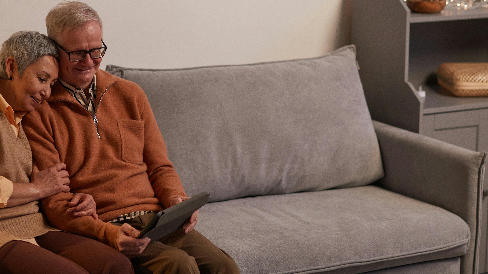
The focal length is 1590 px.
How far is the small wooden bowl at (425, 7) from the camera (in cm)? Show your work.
Edge pixels: (407, 5), (445, 5)
True size ≈ 13.7 cm
Size in the image = 445 − 407 = 38 px
Distance = focal length × true size ÷ size in the image = 1590 × 13.7 ÷ 38 = 573.2 cm
